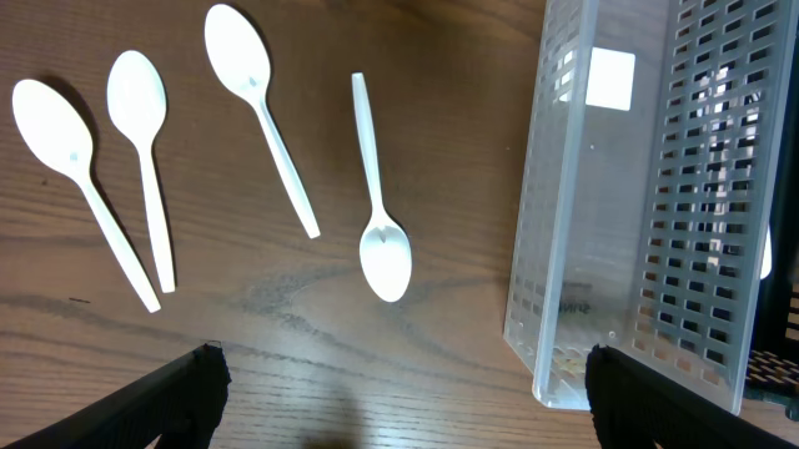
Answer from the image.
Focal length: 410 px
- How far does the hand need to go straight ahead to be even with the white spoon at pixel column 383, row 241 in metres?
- about 0.194 m
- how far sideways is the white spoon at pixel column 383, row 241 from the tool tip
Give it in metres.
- left by 0.014 m
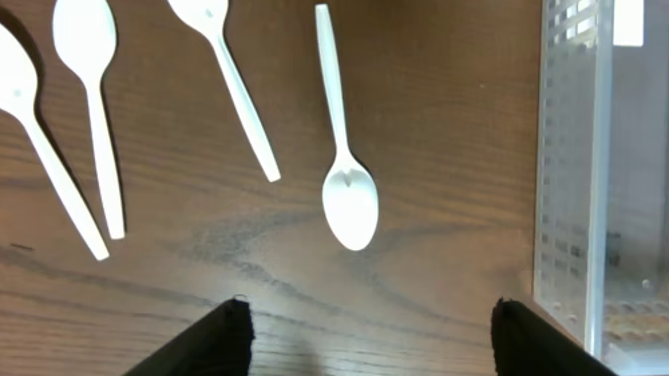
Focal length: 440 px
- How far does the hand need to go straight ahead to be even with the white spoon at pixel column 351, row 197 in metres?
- about 0.191 m
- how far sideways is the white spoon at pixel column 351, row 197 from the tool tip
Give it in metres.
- left by 0.011 m
